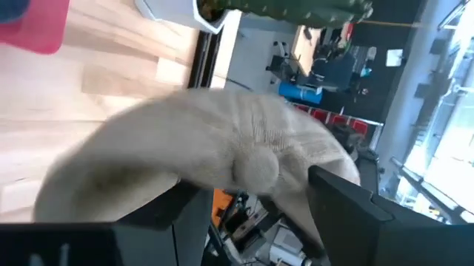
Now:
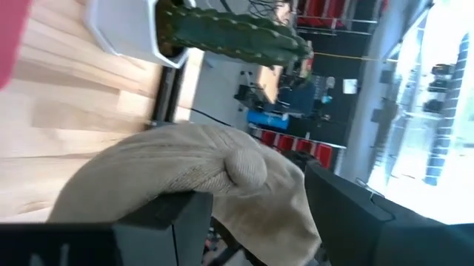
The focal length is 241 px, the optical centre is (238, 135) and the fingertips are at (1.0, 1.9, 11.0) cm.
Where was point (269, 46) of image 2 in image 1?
[320, 5]
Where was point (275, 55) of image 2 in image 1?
[328, 15]
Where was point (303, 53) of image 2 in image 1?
[361, 11]
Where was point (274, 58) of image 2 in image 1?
[326, 19]
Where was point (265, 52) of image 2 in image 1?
[316, 12]
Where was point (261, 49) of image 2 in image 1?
[312, 9]
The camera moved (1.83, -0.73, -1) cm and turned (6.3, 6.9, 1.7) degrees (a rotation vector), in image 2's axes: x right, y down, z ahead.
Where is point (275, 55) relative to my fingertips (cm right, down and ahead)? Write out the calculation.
Match in image 1: (328, 15)
Lens distortion: small
Without the rotation = (328, 15) rotated by (-6.3, -6.9, -1.7) degrees = (290, 48)
Shift in x = 290 − 275 = 15 px
Pixels from centre = 290 − 238 = 52 px
Depth = (focal length × move right − pixels from centre × move ahead) ÷ shift = (241 × 1.83 − 52 × (-1)) ÷ 15 = (441.03 − (-52)) ÷ 15 = 493.03 ÷ 15 = 32.9 cm
Right of the camera = (x − centre x) × depth ÷ focal length = (275 − 238) × 32.9 ÷ 241 = 5.1 cm
Down from the camera = (y − centre y) × depth ÷ focal length = (55 − 135) × 32.9 ÷ 241 = -10.9 cm
From the fingertips = (right, down, depth) − fingertips = (5.1, -10.9, 32.9) − (1.0, 1.9, 11.0) = (4.1, -12.8, 21.9) cm
Between the fingers? no
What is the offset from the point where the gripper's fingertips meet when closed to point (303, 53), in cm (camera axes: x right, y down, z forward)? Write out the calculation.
Match in image 1: (361, 11)
Lens distortion: small
Without the rotation = (361, 11) rotated by (-6.3, -6.9, -1.7) degrees = (319, 45)
Shift in x = 319 − 303 = 16 px
Pixels from centre = 319 − 238 = 81 px
Depth = (focal length × move right − pixels from centre × move ahead) ÷ shift = (241 × 1.83 − 81 × (-1)) ÷ 16 = (441.03 − (-81)) ÷ 16 = 522.03 ÷ 16 = 32.6 cm
Right of the camera = (x − centre x) × depth ÷ focal length = (303 − 238) × 32.6 ÷ 241 = 8.8 cm
Down from the camera = (y − centre y) × depth ÷ focal length = (53 − 135) × 32.6 ÷ 241 = -11.1 cm
From the fingertips = (right, down, depth) − fingertips = (8.8, -11.1, 32.6) − (1.0, 1.9, 11.0) = (7.8, -13.0, 21.6) cm
Between the fingers? no
